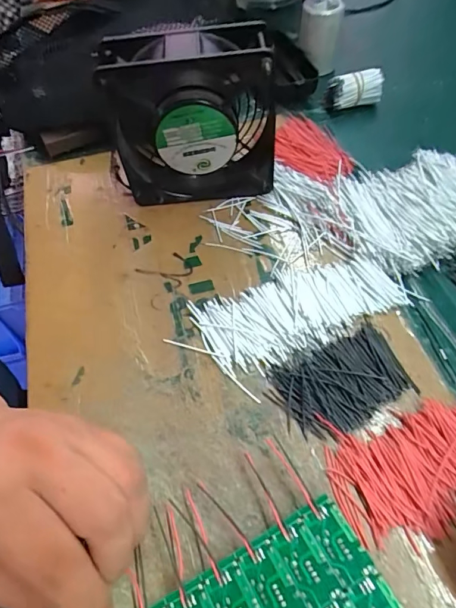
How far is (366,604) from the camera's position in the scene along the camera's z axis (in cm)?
19.5

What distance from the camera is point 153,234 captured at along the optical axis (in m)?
0.346

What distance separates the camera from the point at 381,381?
0.840 feet

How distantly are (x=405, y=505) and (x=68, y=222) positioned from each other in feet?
1.066

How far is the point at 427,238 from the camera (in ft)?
1.016

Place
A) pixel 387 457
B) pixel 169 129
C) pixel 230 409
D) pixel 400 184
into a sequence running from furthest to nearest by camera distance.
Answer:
pixel 400 184 > pixel 169 129 > pixel 230 409 > pixel 387 457

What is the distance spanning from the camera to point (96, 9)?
1.385ft

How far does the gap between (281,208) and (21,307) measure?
0.533 meters

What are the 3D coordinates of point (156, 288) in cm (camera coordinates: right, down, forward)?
(-5.4, -1.2, 31.4)

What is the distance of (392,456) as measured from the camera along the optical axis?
0.776 feet

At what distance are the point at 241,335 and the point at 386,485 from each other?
12.4 cm

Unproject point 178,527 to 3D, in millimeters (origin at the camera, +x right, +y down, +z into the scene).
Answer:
(-28, 125, 229)

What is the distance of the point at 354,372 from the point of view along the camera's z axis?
25.8 centimetres

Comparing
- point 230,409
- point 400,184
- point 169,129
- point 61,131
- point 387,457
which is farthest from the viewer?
point 61,131

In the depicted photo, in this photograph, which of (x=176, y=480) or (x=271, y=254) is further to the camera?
(x=271, y=254)

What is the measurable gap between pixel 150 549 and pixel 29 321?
0.588ft

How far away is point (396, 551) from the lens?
8.53 inches

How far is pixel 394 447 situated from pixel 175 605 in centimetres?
14.2

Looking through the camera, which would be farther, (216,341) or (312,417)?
(216,341)

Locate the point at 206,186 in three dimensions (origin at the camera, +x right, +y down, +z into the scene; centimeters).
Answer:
(-1.8, -10.2, 35.9)

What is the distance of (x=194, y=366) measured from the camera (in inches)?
11.03

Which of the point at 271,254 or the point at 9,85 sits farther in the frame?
the point at 9,85

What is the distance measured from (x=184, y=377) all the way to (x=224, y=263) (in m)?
0.098
